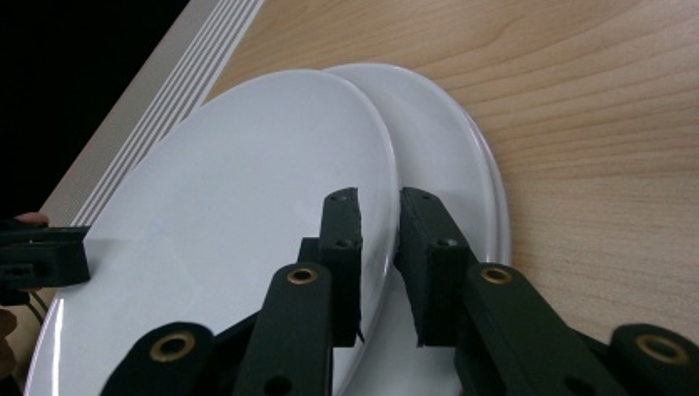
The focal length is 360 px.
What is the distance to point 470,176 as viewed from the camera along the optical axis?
0.103 metres

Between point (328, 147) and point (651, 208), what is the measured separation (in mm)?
117

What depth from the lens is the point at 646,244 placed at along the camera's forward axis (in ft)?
0.313

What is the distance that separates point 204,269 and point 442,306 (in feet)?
0.483

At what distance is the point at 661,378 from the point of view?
0.046 meters

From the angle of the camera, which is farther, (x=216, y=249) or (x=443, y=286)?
(x=216, y=249)

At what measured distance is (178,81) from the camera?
427mm

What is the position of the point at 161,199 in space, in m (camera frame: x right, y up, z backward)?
(-0.113, -0.001, -0.216)

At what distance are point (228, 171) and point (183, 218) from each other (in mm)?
38

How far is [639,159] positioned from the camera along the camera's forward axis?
0.349ft

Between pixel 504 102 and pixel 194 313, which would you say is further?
pixel 194 313

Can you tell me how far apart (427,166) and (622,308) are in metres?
0.064

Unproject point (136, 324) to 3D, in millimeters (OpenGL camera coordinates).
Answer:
(-107, -64, -182)

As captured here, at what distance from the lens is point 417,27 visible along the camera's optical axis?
204 mm

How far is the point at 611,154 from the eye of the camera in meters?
0.112

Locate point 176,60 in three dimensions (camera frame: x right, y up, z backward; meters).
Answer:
(-0.232, 0.184, -0.483)

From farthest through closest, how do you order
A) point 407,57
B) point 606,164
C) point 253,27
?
1. point 253,27
2. point 407,57
3. point 606,164

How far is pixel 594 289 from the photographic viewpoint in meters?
0.097

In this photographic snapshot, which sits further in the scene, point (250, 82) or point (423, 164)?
point (250, 82)

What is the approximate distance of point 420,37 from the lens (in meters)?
0.197

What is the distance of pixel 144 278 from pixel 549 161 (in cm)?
20.3

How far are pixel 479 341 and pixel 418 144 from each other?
80 millimetres

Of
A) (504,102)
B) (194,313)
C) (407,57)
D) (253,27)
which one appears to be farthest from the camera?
(253,27)
